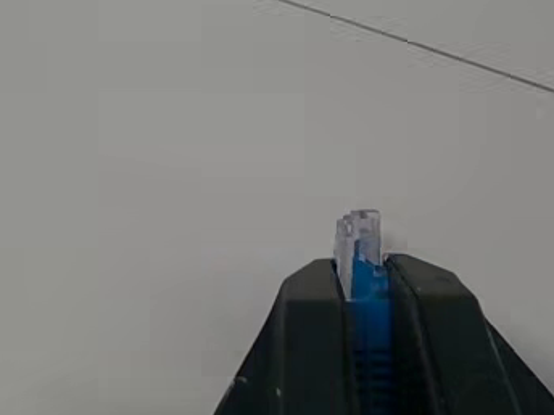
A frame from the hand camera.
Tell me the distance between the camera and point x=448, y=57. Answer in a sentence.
The camera's distance to point x=448, y=57 comes out to 0.144 meters.
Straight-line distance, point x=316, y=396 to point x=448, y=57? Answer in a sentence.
In the real scene, point x=316, y=396 and point x=448, y=57 are separated by 0.104 meters, point to point.
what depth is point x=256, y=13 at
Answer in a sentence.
Point x=256, y=13 sits 0.153 meters from the camera.
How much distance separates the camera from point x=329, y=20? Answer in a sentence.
Point x=329, y=20 is at a depth of 0.152 meters.
